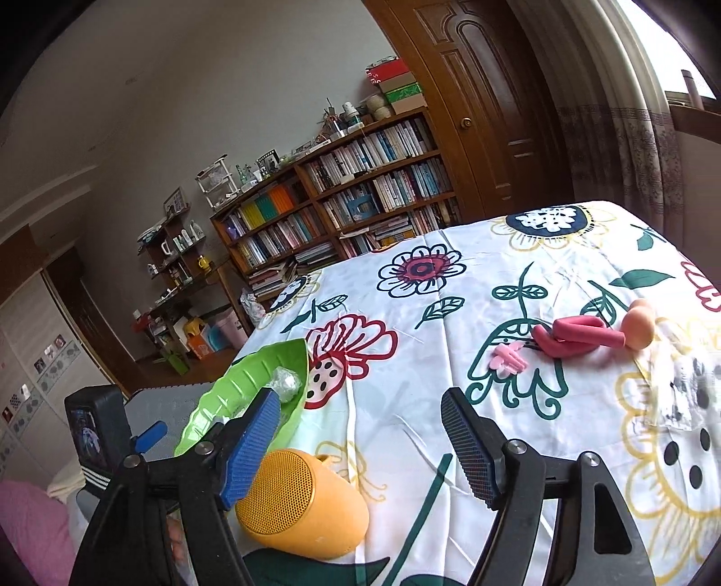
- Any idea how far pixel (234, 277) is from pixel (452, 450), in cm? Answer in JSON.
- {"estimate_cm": 210.0}
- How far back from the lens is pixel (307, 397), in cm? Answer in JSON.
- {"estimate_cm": 31.4}
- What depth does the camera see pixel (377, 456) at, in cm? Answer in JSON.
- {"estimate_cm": 21.7}
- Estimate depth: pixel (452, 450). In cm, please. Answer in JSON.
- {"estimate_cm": 19.4}
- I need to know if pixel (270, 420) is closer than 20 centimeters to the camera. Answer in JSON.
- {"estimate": true}
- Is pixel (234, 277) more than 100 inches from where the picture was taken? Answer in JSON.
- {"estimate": false}
